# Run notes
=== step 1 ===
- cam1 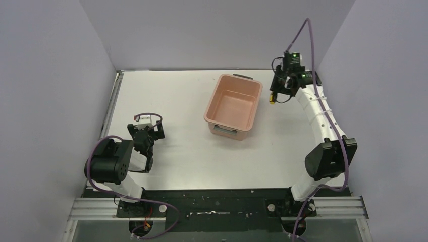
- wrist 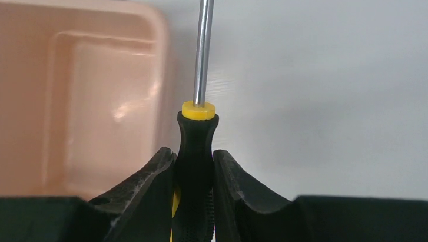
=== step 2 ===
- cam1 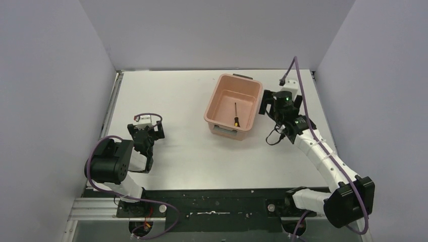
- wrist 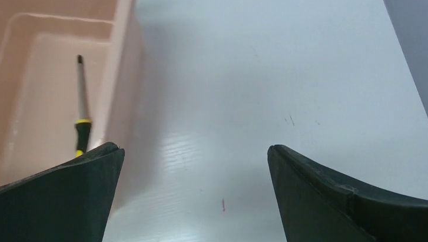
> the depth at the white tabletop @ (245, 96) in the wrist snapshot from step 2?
About 36.3 centimetres from the camera.
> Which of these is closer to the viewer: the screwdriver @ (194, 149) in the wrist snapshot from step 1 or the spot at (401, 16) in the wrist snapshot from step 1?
The nearer one is the screwdriver @ (194, 149) in the wrist snapshot from step 1.
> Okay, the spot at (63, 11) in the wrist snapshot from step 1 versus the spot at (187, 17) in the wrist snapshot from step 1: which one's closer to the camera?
That would be the spot at (63, 11) in the wrist snapshot from step 1.
